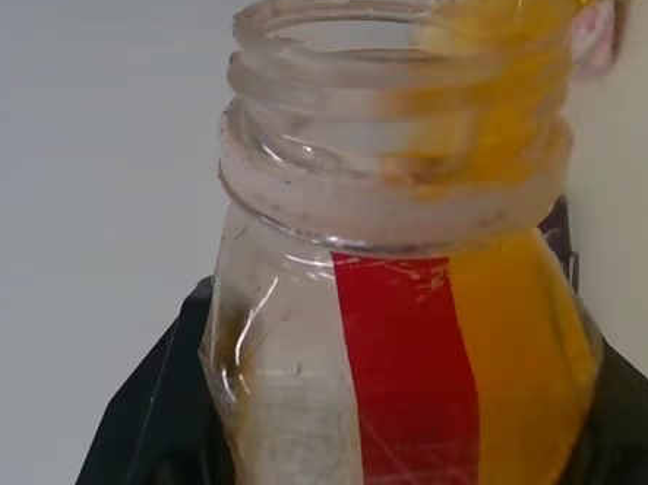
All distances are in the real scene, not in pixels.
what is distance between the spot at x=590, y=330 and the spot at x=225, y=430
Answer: 4.5 cm
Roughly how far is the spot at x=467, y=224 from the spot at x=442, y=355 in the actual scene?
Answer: 1.4 cm
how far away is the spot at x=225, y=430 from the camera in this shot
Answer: 6.6 cm
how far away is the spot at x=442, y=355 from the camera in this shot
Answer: 6.1 cm
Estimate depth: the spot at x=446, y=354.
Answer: 6.1 cm
